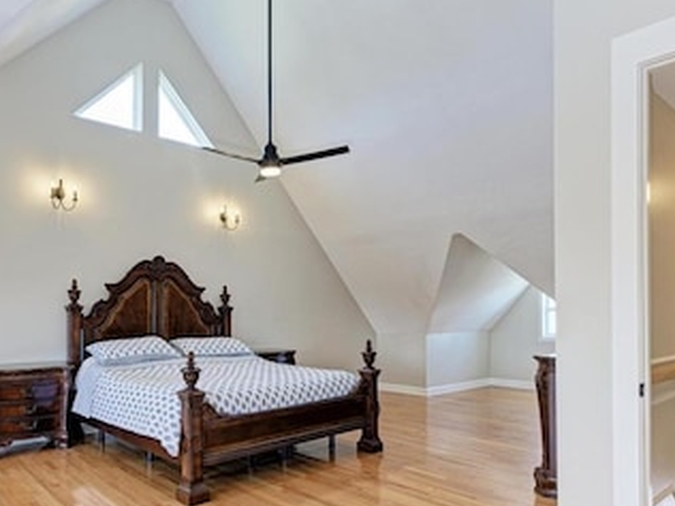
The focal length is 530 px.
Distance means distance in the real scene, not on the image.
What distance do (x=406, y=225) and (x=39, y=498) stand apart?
4.60 metres

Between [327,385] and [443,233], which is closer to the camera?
[327,385]

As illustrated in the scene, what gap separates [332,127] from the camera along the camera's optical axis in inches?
230

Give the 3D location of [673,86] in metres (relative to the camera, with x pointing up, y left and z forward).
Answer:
(0.70, -1.41, 2.75)

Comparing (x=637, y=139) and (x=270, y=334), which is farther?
(x=270, y=334)

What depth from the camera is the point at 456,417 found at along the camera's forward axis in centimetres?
596

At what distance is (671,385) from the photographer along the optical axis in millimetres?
2959

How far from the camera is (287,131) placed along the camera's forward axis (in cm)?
626

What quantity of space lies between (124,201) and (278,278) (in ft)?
7.40

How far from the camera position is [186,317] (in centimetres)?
548

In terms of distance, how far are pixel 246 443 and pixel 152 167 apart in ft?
10.8

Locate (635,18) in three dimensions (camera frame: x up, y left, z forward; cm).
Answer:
(88, -109, 240)

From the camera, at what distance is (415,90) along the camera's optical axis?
16.7ft

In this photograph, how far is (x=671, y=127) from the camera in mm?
3097

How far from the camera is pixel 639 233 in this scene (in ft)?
7.54

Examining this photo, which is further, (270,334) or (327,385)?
(270,334)

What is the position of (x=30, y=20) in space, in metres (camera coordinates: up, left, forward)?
(1.34, 1.78, 2.89)

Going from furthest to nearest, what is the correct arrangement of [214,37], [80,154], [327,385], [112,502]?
[214,37]
[80,154]
[327,385]
[112,502]

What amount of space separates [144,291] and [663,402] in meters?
4.26

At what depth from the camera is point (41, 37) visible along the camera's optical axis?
431 centimetres

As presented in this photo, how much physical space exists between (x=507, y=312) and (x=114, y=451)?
623 cm

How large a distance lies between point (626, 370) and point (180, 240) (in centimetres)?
446

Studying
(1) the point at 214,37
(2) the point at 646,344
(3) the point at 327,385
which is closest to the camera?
(2) the point at 646,344
